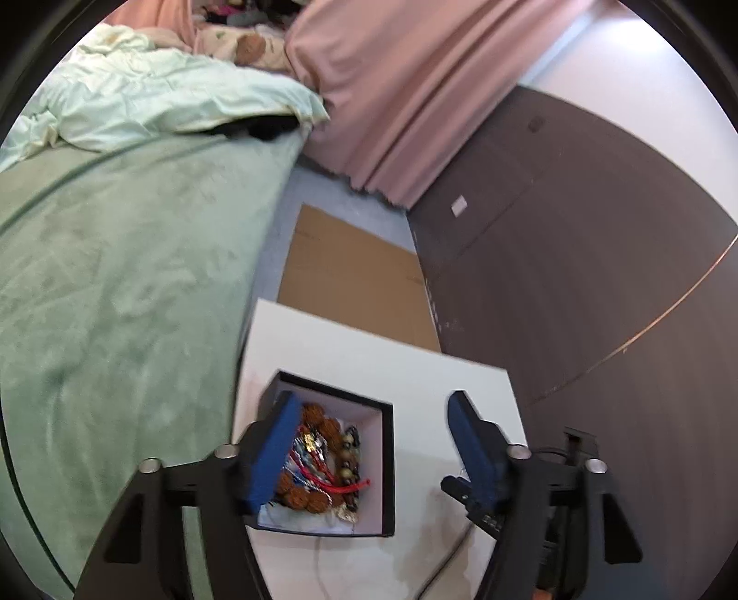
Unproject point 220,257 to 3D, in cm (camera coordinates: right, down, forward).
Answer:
(-17.8, -7.4, 29.6)

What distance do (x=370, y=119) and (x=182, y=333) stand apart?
4.801ft

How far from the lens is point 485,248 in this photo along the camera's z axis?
1.094 meters

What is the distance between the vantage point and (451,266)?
1.257 metres

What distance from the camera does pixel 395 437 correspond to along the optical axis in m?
0.291

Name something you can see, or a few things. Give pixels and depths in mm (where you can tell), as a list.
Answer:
- brown bead bracelet [318, 418]
- dark wall panel [577, 254]: 716 mm
- pale quilt [162, 111]
- red cord [339, 489]
- pink curtain [406, 93]: 1090 mm
- white worktop [369, 360]: 332 mm

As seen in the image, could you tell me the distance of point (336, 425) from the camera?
23.2 cm

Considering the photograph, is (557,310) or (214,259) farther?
(557,310)

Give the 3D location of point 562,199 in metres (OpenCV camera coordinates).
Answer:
(0.692, -0.438, 0.787)

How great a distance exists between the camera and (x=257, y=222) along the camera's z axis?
1.221 ft

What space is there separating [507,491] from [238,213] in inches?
16.66

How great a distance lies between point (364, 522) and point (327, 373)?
0.153m

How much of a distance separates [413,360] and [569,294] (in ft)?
2.189

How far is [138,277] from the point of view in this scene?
8.54 inches

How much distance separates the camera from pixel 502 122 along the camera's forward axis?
113.0cm

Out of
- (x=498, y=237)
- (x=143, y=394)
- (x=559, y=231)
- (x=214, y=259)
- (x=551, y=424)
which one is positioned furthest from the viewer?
(x=498, y=237)

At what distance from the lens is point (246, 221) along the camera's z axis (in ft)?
1.178

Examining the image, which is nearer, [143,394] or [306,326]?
[143,394]
